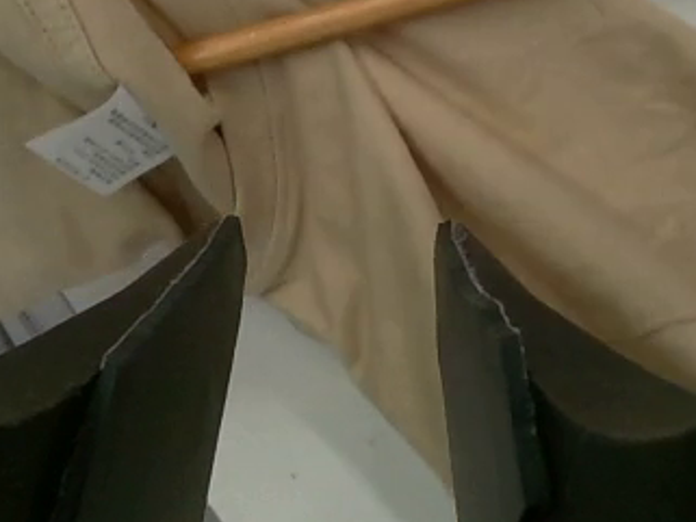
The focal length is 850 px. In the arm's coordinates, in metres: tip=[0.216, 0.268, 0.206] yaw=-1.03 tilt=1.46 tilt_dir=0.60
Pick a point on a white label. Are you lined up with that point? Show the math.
White label: pixel (109, 139)
Where the gripper would land if it went straight down: (619, 449)
Offset right in the image ≈ -0.088 m
Offset up in the image ≈ 0.060 m
Image right, in the arm's axes = (cos(yaw), sin(yaw)) = (cos(-1.03), sin(-1.03)) = (0.515, -0.857)
Image up, in the arm's axes = (-sin(yaw), cos(yaw)) = (0.857, 0.515)
Move = offset right · image right + offset up · image up = -0.088 · (0.515, -0.857) + 0.060 · (0.857, 0.515) = (0.006, 0.106) m
New position = tip + move = (0.216, 0.268) + (0.006, 0.106) = (0.222, 0.374) m
Distance to move = √(0.006² + 0.106²) = 0.106 m
Lined up (within 0.02 m)? 0.106 ≥ 0.02, so no
